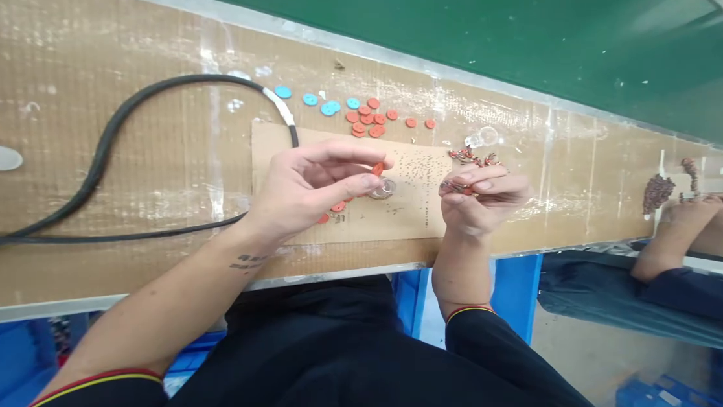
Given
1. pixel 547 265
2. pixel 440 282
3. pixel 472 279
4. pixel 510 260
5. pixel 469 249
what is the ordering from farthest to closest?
1. pixel 547 265
2. pixel 510 260
3. pixel 440 282
4. pixel 472 279
5. pixel 469 249

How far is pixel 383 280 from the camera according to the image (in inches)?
17.27

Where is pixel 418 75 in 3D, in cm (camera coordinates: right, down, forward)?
(8.5, -25.4, 31.4)

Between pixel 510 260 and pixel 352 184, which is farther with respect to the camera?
pixel 510 260

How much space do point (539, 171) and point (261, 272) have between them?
54.9 cm

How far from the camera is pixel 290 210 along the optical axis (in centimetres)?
14.2

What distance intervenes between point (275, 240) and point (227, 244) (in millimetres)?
34

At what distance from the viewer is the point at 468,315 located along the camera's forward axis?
0.893 feet

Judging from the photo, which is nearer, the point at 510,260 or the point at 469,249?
the point at 469,249

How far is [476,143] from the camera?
33.1 centimetres

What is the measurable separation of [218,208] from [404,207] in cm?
23.6

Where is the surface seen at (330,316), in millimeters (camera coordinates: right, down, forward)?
(-50, 236, 312)

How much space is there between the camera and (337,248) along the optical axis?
27.8 centimetres

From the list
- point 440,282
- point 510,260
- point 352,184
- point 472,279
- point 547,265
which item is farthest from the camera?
point 547,265

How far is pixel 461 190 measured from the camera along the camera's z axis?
0.511ft

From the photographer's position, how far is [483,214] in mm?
177

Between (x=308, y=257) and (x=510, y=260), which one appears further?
(x=510, y=260)

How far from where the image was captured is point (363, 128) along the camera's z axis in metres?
0.28

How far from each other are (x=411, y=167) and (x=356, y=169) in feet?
0.49

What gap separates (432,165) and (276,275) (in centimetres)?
30.6

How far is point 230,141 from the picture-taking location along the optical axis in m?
0.24

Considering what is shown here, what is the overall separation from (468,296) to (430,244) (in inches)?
4.51

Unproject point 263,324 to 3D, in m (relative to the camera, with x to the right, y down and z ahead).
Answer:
(-0.144, 0.236, 0.294)
